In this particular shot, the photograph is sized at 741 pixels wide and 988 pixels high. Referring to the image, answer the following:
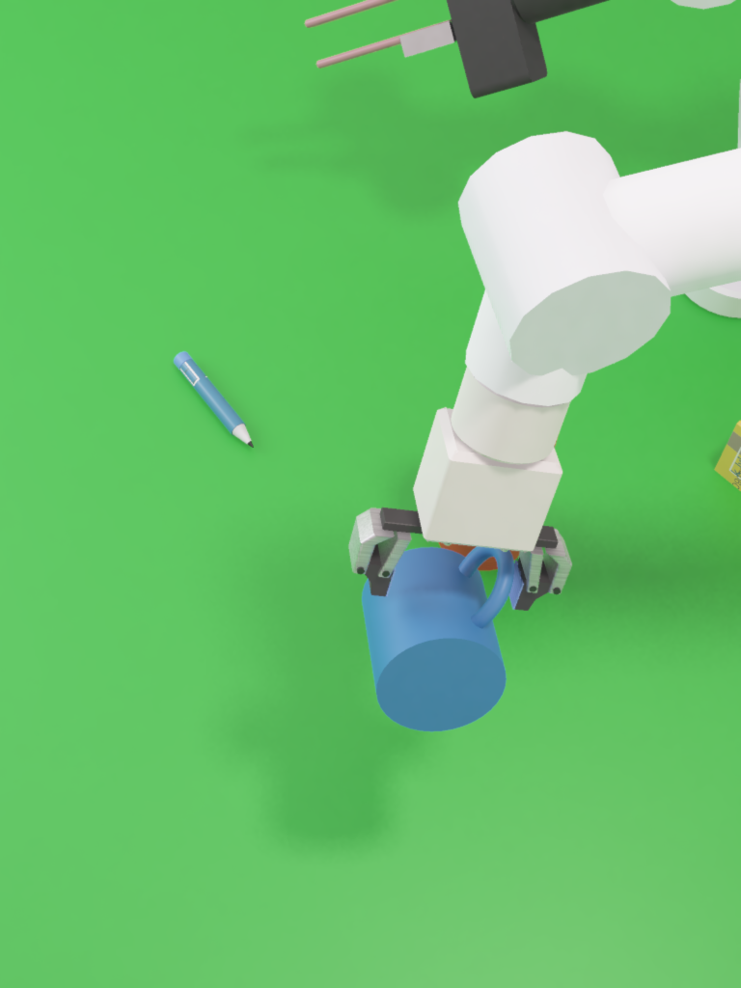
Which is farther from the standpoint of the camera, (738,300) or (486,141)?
(486,141)

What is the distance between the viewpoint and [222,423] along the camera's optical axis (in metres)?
1.262

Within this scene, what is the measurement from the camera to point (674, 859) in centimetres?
109.6

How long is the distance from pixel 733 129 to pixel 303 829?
2.715 ft

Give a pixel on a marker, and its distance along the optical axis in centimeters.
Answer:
(212,397), 126.4 centimeters

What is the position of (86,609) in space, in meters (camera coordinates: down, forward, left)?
(0.090, 1.172, 0.222)

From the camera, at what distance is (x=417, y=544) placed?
121.9cm

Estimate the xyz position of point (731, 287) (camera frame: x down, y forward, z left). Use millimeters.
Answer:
(-184, 1332, -322)

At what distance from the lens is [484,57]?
1.155 meters

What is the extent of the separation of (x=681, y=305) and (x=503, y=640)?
1.263 ft

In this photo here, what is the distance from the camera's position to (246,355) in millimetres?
1306

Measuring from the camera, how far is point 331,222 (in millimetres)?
1390

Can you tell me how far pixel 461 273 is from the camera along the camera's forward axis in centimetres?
136.7

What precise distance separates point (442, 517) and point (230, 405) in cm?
47.3

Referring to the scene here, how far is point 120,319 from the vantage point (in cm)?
131.8

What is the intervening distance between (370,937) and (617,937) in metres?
0.177

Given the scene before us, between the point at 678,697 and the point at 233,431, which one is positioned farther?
the point at 233,431

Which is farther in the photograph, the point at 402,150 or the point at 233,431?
the point at 402,150
